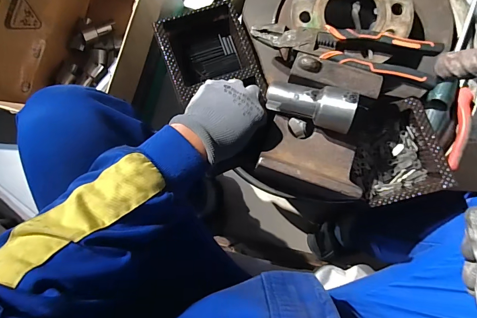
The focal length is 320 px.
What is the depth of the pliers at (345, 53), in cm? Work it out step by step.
Edges: (252, 36), (433, 75)
Real size parallel to the image plane ≈ 22.5 cm
Size in the image = √((433 − 252)² + (75 − 36)²) = 185 px
Depth = focal length × real size / size in the image = 320 × 22.5 / 185 = 38.9 cm
